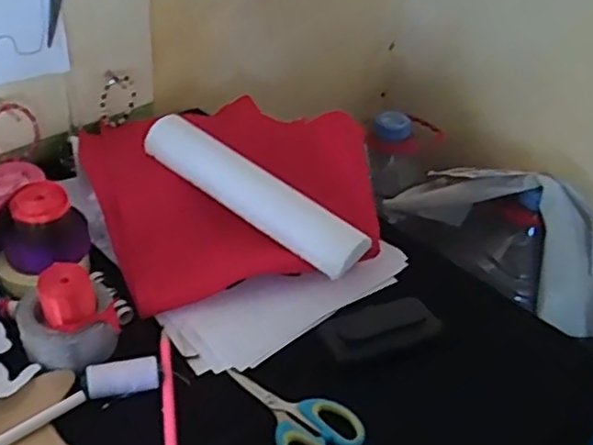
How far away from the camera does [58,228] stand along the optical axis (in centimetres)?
56.2

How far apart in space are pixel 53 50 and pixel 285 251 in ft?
0.984

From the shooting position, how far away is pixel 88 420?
0.476 meters

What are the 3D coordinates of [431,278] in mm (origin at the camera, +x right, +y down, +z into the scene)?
(127, 52, 609)

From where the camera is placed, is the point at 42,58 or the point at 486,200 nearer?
the point at 42,58

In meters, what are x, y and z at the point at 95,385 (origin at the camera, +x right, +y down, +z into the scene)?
(-0.148, 0.121, 0.480)

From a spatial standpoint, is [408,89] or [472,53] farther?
[408,89]

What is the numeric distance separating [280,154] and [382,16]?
55.5 cm

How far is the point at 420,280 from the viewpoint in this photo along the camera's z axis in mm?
608

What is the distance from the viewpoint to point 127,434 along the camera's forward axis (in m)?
0.483

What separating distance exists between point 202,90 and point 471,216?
406 mm

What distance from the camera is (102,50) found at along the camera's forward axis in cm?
67.0

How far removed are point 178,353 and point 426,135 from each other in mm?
643

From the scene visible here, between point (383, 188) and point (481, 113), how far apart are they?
247mm

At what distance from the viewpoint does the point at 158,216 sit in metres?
0.595

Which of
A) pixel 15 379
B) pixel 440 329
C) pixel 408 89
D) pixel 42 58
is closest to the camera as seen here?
pixel 15 379

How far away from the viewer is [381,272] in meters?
0.614

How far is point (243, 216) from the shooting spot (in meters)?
0.610

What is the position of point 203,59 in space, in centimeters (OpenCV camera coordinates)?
(-12.4, -21.8, 86.6)

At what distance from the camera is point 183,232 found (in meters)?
0.587

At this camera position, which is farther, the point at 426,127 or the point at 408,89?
the point at 408,89

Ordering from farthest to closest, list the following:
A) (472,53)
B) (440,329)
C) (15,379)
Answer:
(472,53) > (440,329) > (15,379)

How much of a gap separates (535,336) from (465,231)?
33.0 cm
